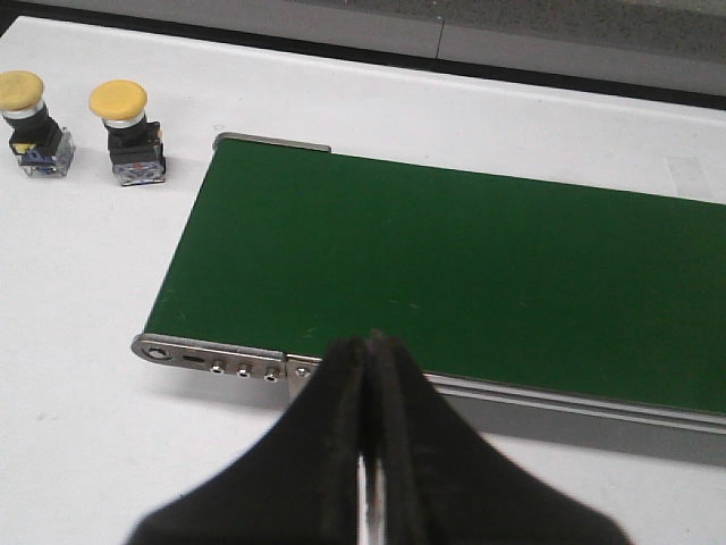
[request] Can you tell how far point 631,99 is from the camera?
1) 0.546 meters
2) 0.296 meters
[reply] 1
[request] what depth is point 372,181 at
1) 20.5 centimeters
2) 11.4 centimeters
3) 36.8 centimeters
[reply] 3
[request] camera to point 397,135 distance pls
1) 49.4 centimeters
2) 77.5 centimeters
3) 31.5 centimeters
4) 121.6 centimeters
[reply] 1
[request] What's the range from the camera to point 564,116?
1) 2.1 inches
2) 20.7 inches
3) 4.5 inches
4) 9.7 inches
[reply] 2
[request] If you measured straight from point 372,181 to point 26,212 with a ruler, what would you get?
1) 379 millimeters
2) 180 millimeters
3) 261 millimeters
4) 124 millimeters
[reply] 3
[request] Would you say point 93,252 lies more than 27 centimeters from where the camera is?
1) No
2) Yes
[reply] 2
